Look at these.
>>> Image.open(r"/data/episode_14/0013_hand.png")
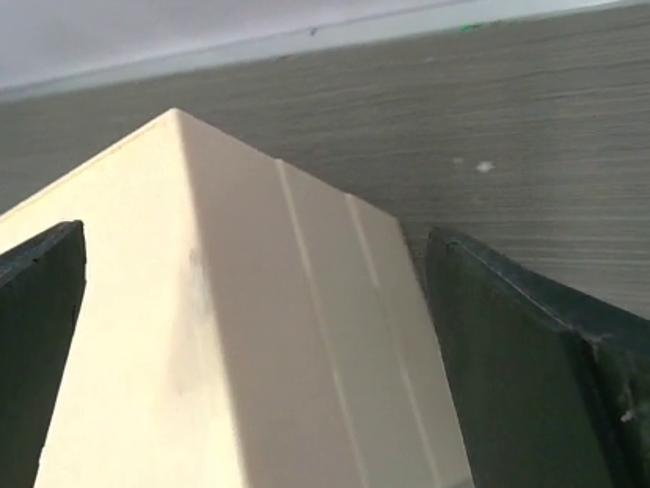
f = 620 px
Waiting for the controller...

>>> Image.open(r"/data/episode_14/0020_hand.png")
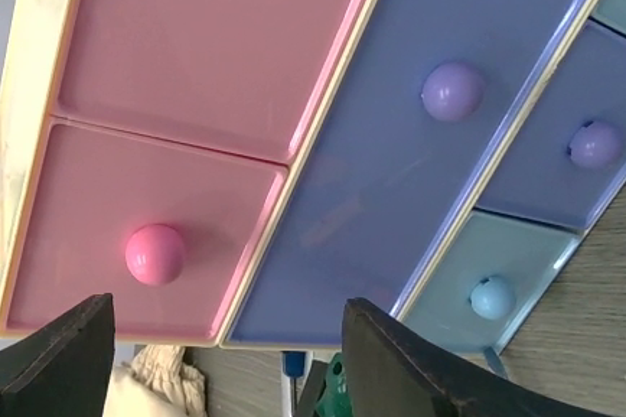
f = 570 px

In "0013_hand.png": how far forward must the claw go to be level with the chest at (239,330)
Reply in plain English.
Something like 16 mm.

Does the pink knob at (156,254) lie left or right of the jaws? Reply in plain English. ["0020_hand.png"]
My answer: left.

